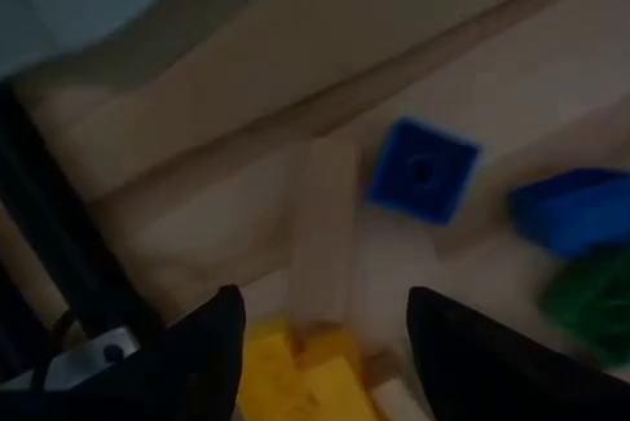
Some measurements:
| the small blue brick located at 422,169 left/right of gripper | right |
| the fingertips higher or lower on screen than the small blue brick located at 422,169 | lower |
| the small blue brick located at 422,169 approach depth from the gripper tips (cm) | 5.7 |
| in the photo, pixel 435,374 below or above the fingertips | below |
